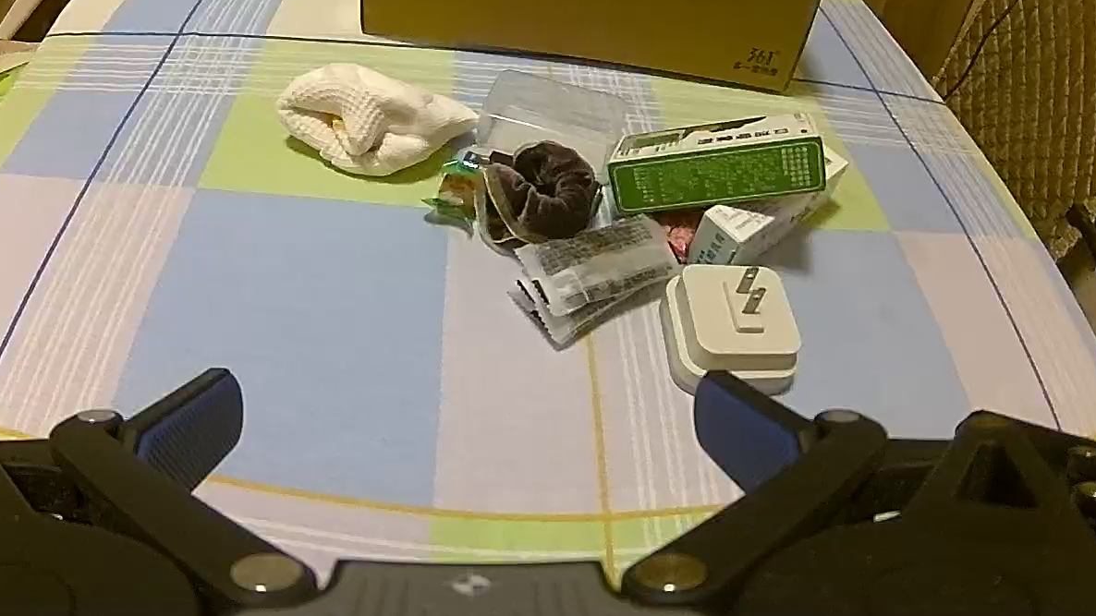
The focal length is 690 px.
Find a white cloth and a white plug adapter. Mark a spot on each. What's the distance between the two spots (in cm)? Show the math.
White cloth: at (369, 117), depth: about 36.2 cm
White plug adapter: at (734, 330), depth: about 29.7 cm
Gap in the image plane: about 20.4 cm
Depth gap = 36.2 - 29.7 = 6.5 cm
Straight-line distance = sqrt(gap in the image plane^2 + depth gap^2) = sqrt(20.4^2 + 6.5^2) = 21.4 cm
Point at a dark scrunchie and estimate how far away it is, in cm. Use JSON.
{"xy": [544, 196], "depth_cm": 34.8}
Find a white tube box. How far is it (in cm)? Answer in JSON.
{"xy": [757, 228], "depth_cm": 33.1}
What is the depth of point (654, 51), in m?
0.488
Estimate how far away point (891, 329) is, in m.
0.337
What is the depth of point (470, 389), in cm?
30.0
